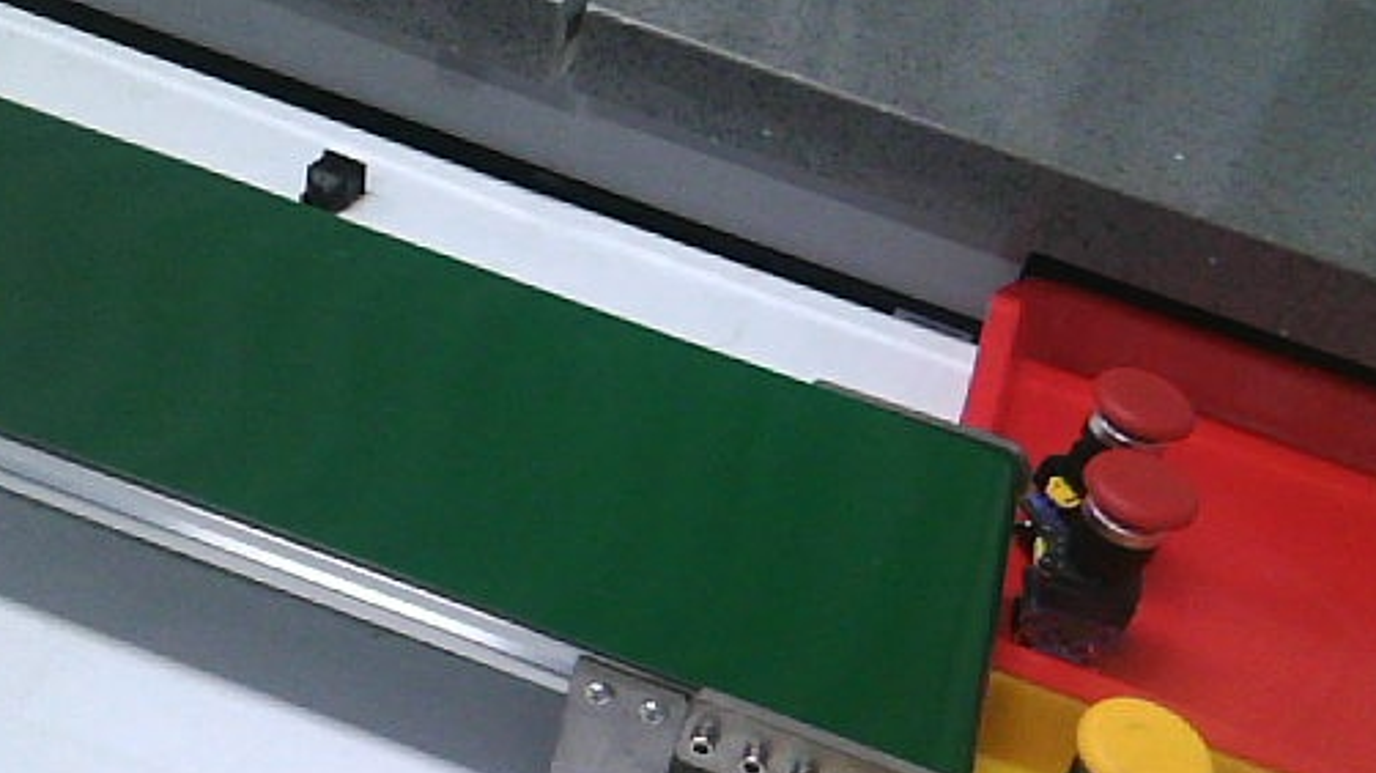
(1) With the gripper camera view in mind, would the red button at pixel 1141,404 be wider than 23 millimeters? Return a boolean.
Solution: true
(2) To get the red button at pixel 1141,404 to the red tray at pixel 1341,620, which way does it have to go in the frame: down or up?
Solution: down
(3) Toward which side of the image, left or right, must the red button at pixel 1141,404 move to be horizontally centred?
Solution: left
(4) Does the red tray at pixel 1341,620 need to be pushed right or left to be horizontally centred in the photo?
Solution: left
